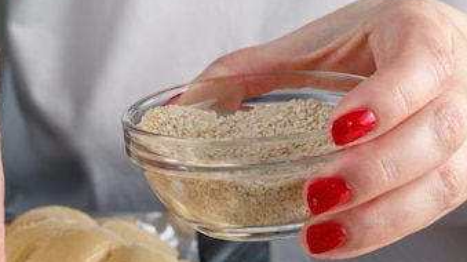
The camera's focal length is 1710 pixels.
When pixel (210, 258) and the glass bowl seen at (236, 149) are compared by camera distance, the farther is pixel (210, 258).
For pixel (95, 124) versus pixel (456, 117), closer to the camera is pixel (456, 117).
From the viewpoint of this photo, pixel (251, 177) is 53 centimeters away.
